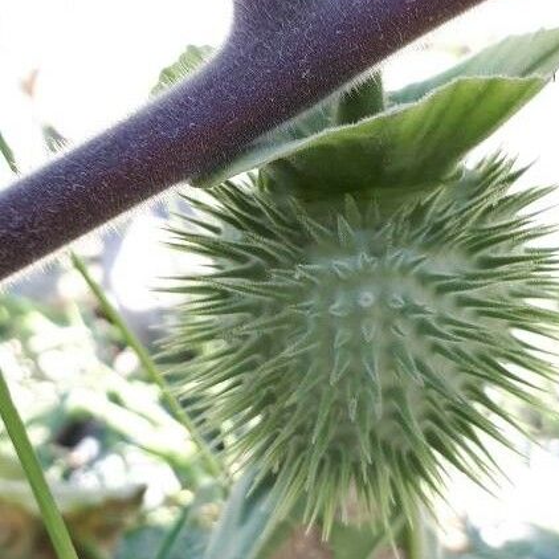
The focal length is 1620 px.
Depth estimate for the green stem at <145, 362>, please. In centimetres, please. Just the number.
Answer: 22
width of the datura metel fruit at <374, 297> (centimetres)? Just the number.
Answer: 4
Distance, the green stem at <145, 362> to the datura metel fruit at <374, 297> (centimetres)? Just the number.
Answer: 6
